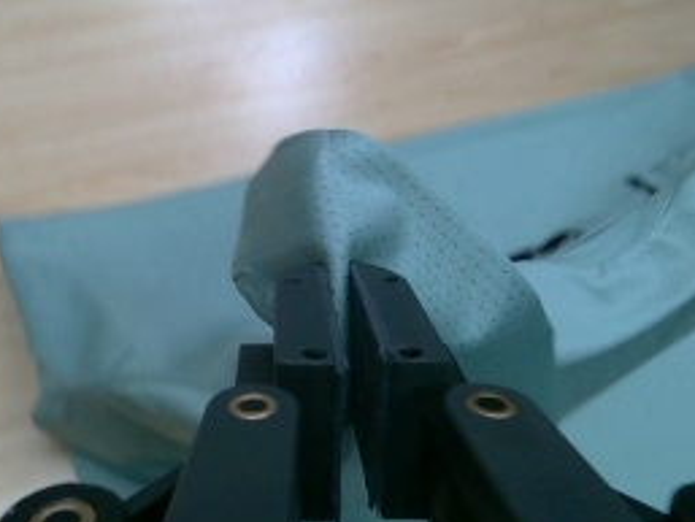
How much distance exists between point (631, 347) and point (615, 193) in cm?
10.9

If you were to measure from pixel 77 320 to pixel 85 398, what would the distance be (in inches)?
1.53

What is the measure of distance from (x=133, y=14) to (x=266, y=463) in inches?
14.73

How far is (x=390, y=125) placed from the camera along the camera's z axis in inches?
13.79

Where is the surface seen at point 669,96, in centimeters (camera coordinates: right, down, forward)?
(22.3, -11.5, 44.3)

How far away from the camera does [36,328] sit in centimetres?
20.9

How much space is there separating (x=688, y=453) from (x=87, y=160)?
30.0cm

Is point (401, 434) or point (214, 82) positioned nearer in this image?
point (401, 434)

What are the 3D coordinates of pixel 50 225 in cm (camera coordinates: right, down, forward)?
(-13.0, -1.6, 24.3)

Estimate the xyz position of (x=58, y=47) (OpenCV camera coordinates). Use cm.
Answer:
(-16.9, -12.5, 32.7)

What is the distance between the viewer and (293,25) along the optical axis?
1.299 ft

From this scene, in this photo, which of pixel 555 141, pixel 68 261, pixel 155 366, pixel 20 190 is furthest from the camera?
pixel 555 141

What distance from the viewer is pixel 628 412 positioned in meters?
0.265

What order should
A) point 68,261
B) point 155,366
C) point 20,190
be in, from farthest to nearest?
point 20,190 → point 68,261 → point 155,366

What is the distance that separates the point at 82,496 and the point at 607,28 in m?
0.535

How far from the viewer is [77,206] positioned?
10.20 inches

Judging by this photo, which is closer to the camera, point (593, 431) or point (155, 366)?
point (155, 366)

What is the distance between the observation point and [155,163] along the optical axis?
288 mm

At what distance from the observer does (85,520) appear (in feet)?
0.177

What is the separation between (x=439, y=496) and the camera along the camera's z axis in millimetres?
76

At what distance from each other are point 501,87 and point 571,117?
48mm

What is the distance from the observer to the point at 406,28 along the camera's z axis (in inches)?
16.78
